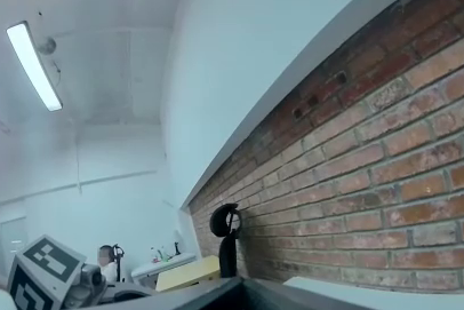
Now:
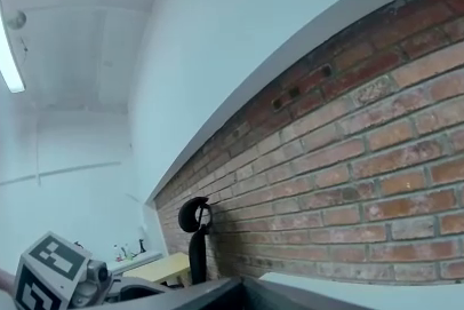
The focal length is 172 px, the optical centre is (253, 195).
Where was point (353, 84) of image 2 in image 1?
[368, 89]
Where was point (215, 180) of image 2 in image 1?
[244, 187]
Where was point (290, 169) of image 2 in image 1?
[313, 176]
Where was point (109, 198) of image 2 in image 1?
[146, 204]
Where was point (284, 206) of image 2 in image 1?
[308, 212]
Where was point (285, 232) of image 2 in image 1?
[310, 238]
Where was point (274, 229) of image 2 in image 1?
[300, 234]
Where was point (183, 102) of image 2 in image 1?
[211, 115]
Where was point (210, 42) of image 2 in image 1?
[231, 59]
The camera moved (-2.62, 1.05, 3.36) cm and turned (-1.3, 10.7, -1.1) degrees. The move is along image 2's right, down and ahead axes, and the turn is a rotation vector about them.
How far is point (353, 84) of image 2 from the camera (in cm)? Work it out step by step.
Match in image 1: (368, 89)
Lens distortion: too large to triangulate
Depth ≈ 35.8 cm
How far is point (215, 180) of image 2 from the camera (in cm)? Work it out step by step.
Match in image 1: (244, 187)
Lens distortion: small
With the camera's turn undone = (244, 187) rotated by (1.3, -10.7, 1.1) degrees = (211, 182)
Shift in x = 211 - 215 = -4 px, too small to triangulate
Depth ≈ 89.3 cm
